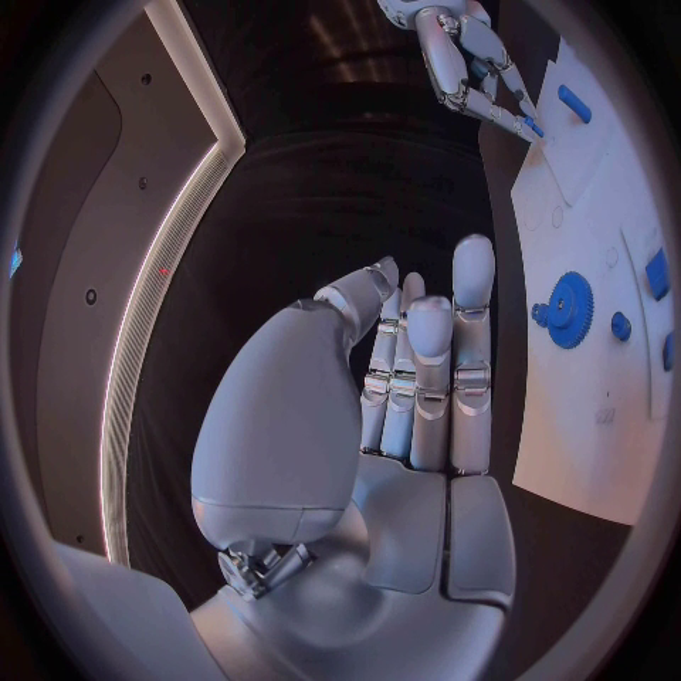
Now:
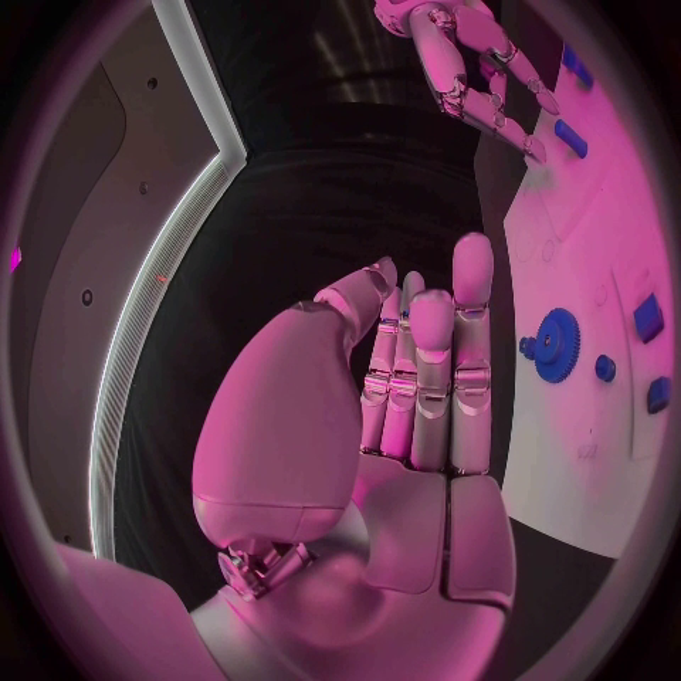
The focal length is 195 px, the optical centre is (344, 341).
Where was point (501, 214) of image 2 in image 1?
[508, 186]
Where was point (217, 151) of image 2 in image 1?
[215, 140]
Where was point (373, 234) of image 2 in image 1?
[378, 213]
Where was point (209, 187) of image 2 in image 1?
[209, 178]
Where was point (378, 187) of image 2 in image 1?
[380, 166]
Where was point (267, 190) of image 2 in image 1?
[268, 176]
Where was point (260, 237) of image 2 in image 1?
[262, 222]
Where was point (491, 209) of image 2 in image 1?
[498, 181]
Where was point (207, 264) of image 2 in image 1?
[210, 253]
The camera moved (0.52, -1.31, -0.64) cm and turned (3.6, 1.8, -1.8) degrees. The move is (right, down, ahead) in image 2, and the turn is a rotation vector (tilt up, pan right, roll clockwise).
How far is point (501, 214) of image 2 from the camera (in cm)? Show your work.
Same point in image 1: (508, 186)
Lens distortion: too large to triangulate
Depth by eye ≈ 28.7 cm
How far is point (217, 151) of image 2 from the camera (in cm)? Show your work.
Same point in image 1: (215, 140)
Lens distortion: too large to triangulate
Depth by eye ≈ 93.1 cm
